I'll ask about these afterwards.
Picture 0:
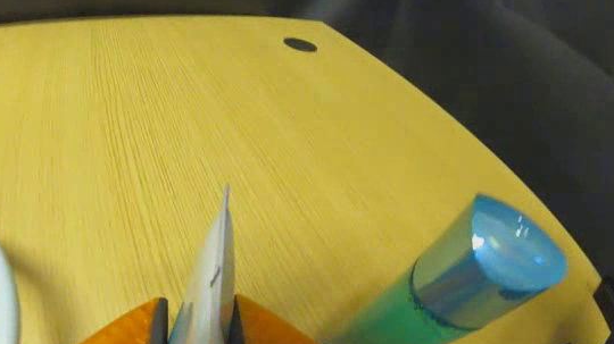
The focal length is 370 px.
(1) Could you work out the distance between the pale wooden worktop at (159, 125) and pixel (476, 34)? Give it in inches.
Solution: Looks like 29.3in.
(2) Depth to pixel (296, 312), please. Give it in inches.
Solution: Roughly 8.3in from the viewpoint.
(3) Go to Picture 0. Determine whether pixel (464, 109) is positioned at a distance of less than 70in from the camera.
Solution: Yes
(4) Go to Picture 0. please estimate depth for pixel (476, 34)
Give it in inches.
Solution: Its depth is about 28.4in.
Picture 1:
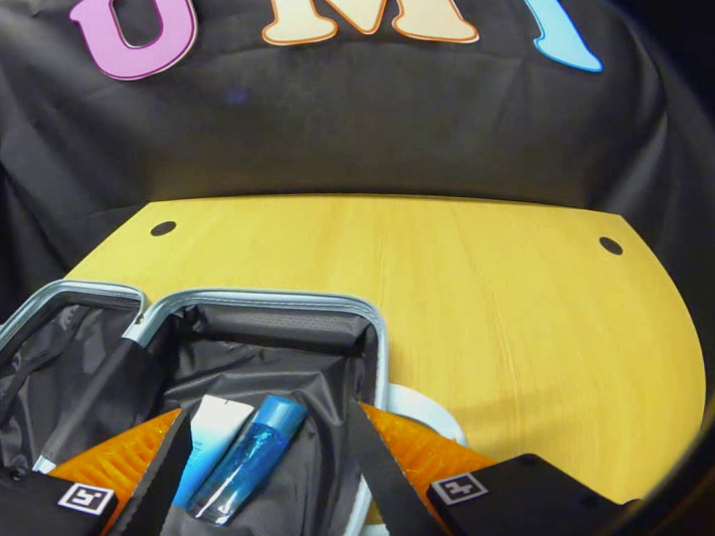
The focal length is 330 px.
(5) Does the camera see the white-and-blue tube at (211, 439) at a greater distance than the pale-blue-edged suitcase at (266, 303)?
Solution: No
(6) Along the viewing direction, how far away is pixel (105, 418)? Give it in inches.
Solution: Roughly 7.0in.
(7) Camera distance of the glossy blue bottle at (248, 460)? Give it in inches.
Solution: Roughly 7.9in from the viewpoint.
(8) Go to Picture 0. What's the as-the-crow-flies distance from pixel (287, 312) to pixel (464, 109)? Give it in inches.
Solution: About 31.0in apart.
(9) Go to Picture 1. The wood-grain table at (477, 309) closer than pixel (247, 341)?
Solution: No
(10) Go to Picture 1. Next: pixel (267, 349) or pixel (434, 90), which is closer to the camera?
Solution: Pixel (267, 349) is nearer.
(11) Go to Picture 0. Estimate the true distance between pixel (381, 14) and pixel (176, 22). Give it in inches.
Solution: Roughly 16.9in.
